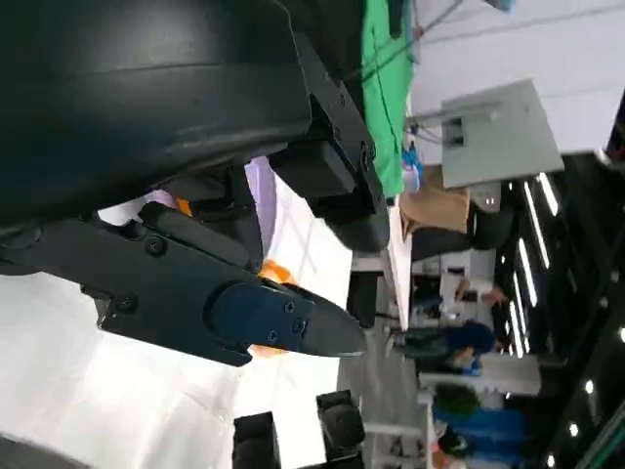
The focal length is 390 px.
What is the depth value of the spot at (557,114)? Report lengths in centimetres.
213.2

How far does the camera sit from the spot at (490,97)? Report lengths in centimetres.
149.2

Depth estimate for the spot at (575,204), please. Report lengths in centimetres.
451.9

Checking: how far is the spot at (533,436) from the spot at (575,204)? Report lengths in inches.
112.3

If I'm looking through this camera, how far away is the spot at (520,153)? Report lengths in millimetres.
1225

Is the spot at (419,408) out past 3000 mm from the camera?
yes

